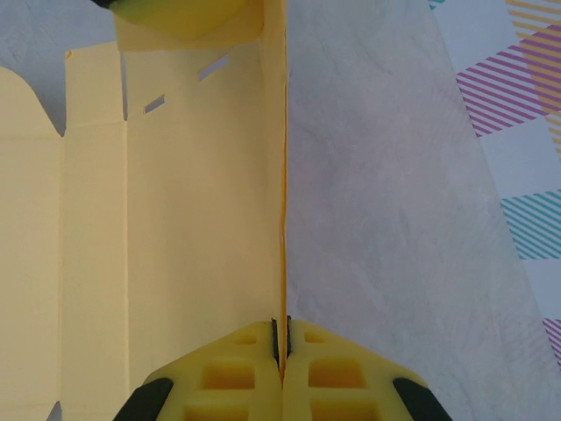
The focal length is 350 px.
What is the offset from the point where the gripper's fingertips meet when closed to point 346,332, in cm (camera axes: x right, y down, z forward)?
(6.3, 7.6, 22.1)

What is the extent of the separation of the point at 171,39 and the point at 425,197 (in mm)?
316

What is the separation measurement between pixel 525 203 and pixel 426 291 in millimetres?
195

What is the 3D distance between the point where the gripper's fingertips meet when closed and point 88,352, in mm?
144

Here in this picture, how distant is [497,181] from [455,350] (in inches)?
8.96

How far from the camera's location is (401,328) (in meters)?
0.35

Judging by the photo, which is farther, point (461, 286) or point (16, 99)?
point (461, 286)

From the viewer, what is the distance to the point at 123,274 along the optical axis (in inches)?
7.40

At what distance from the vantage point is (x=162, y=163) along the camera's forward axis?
184 mm

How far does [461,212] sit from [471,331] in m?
0.14

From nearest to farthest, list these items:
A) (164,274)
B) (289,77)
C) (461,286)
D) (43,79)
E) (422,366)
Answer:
(164,274), (43,79), (289,77), (422,366), (461,286)

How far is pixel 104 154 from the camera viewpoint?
0.19 metres

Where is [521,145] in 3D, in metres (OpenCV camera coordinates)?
(0.299, -0.081, 0.415)

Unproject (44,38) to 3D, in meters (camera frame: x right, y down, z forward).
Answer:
(-0.156, -0.116, 0.229)

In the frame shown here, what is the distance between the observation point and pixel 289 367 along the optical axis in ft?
0.22

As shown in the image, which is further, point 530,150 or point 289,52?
point 530,150

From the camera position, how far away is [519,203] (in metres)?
0.44

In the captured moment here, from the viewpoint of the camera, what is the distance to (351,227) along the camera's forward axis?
0.33 meters

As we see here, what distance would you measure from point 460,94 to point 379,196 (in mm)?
216

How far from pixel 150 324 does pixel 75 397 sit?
0.185 feet

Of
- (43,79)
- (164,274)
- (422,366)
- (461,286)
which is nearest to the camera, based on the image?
(164,274)

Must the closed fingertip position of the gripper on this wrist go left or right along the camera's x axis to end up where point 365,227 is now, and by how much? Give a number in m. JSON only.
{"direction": "right", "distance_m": 0.086}

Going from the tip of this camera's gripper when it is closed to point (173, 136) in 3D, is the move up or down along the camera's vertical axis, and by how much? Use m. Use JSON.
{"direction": "up", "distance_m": 0.075}

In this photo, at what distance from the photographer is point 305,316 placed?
295mm

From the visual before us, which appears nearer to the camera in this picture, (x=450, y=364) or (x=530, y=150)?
(x=450, y=364)

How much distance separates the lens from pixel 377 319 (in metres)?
0.33

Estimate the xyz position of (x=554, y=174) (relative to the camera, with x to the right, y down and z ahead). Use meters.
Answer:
(0.326, -0.044, 0.400)
